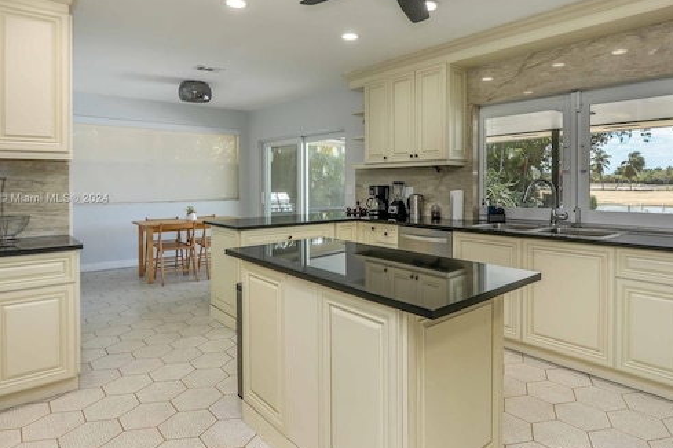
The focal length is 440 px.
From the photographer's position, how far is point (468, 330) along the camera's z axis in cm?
165

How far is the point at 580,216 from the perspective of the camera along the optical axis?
11.0 ft

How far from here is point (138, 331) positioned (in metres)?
3.91

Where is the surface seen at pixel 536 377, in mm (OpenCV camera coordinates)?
(1328, 1015, 2851)

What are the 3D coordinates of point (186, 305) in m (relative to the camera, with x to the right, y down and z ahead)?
(-1.52, 0.83, 4.67)

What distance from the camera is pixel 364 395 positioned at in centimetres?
160

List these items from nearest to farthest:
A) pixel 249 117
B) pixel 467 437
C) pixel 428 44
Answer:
1. pixel 467 437
2. pixel 428 44
3. pixel 249 117

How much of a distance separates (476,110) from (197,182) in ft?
15.6

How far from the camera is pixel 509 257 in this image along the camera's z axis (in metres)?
3.15

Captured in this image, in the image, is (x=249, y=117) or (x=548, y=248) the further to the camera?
(x=249, y=117)

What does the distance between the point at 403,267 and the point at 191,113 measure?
5.98 m

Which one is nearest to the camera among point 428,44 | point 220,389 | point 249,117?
point 220,389

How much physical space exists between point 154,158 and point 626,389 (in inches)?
253

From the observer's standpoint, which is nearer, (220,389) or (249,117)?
(220,389)

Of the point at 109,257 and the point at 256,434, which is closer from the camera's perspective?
the point at 256,434

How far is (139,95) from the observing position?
6.20 meters

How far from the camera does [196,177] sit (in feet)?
23.5

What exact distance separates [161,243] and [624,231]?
16.3ft

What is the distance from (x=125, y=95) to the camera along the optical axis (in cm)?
622

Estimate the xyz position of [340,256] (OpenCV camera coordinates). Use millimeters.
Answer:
(25, 156, 2163)

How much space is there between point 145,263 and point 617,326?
5513mm

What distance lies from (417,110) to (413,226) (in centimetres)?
112

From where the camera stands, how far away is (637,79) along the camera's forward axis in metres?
2.91
